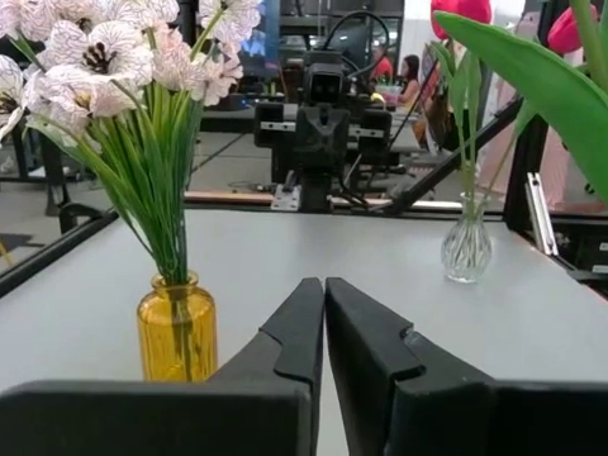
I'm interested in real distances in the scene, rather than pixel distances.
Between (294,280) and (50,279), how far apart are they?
0.309 meters

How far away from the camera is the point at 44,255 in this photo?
0.539 meters

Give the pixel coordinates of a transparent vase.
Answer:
(468, 247)

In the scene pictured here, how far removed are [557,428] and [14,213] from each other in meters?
3.839

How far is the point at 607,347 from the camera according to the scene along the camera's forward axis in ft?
1.383

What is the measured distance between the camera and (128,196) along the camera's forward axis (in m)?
0.251

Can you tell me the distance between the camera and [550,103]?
133mm

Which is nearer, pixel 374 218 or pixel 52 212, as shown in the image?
pixel 374 218

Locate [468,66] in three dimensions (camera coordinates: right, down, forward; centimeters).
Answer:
(18.7, -18.5, 47.8)

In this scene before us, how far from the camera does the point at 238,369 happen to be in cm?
6.1

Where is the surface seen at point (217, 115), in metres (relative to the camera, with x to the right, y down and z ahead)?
(-0.308, -0.396, 1.442)

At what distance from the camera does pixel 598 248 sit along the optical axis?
0.764m

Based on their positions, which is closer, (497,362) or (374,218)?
(497,362)

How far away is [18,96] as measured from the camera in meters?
0.153

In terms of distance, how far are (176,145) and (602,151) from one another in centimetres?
21.2

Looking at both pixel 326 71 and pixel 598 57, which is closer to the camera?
pixel 598 57

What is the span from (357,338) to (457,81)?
0.488m

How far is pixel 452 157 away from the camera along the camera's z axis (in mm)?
721
